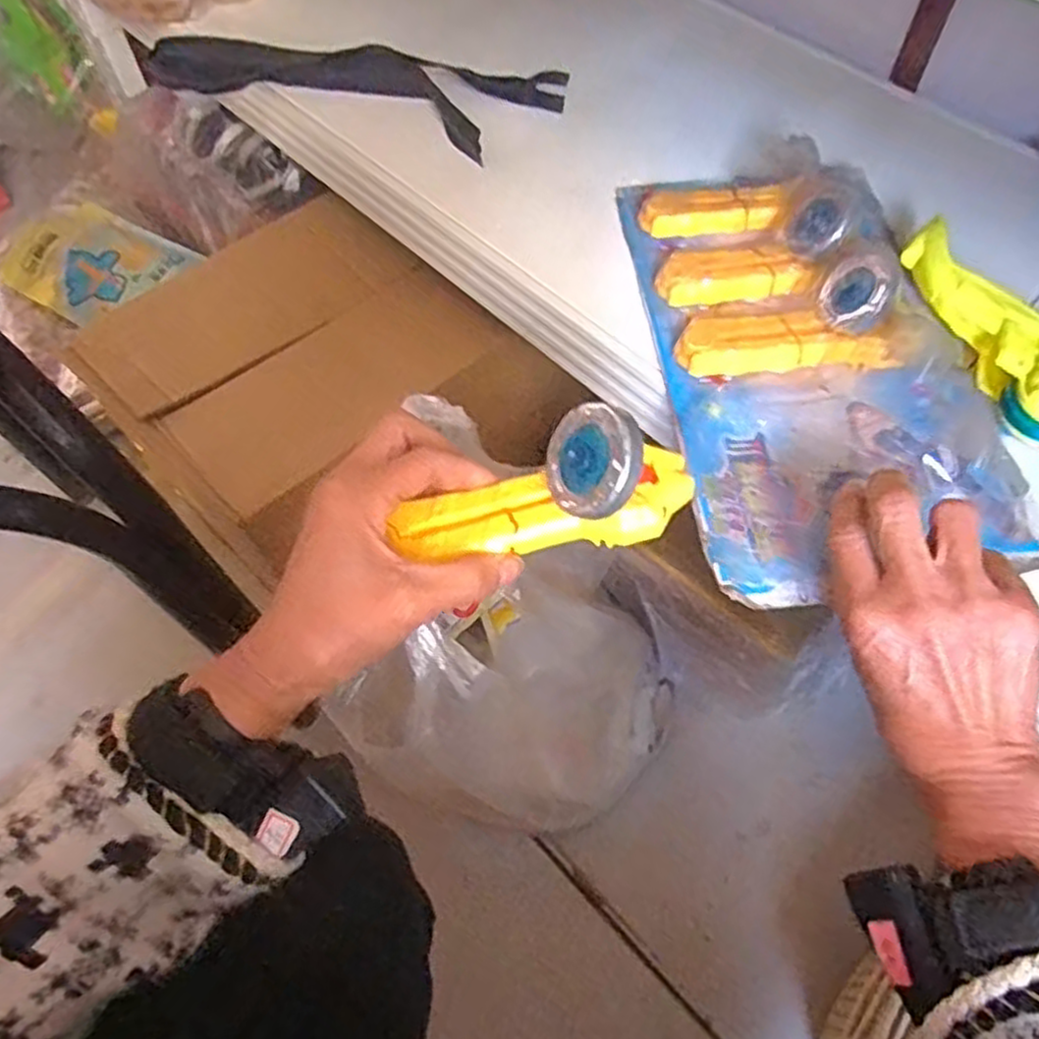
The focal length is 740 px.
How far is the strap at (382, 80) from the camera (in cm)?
60.5
